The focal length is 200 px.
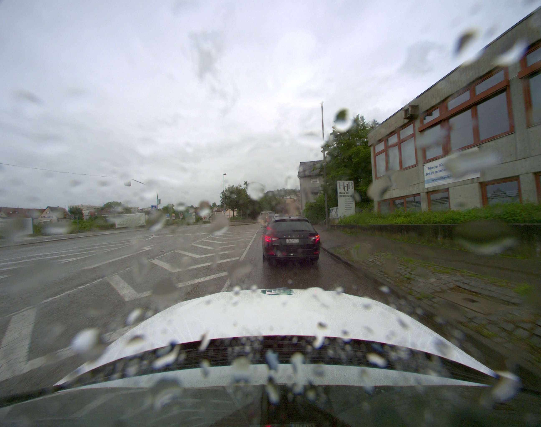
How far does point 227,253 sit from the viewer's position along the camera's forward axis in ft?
26.2

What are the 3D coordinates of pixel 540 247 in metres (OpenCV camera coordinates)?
(6.09, 0.79, 4.63)

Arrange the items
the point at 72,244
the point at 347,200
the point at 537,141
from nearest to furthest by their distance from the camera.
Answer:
the point at 537,141 < the point at 72,244 < the point at 347,200

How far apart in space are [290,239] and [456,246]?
18.0 feet

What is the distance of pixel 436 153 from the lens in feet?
32.2

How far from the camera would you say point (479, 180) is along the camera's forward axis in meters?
7.95

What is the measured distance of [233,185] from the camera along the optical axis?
44517 mm

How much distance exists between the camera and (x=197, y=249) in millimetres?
9164

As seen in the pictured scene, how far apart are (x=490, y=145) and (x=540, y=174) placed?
1760 millimetres

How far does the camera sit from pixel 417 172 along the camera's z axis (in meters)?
10.7

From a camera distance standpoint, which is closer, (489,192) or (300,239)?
(300,239)

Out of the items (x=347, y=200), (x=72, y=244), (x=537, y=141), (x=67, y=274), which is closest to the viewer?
(x=67, y=274)

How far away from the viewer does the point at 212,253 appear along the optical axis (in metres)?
7.91

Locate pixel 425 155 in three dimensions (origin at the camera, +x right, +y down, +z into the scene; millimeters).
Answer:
(7701, -2879, 10284)

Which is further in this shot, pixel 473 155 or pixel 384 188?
pixel 384 188

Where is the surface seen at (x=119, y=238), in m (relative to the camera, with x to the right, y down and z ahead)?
(-10.65, 1.78, 13.93)

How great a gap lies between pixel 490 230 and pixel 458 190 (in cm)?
402

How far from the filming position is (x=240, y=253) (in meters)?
7.86

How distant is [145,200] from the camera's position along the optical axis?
97.0 feet

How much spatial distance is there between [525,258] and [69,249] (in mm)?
16647

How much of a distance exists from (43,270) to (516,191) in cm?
1537

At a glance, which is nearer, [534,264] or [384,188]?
[534,264]

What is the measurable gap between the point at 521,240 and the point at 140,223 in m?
34.2
